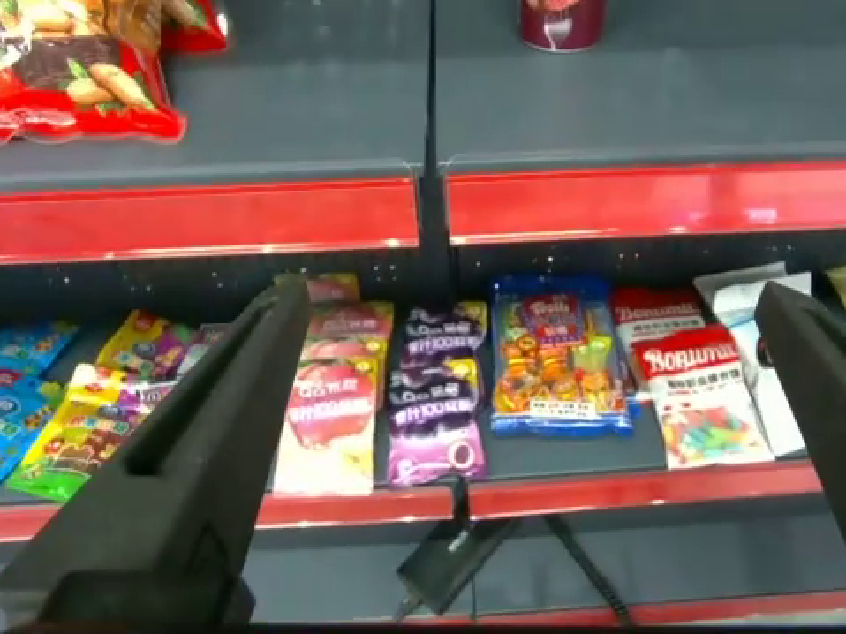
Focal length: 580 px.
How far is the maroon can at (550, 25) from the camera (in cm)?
41.2
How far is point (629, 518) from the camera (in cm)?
94.8
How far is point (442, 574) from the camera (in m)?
0.869
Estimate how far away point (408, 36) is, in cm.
43.0
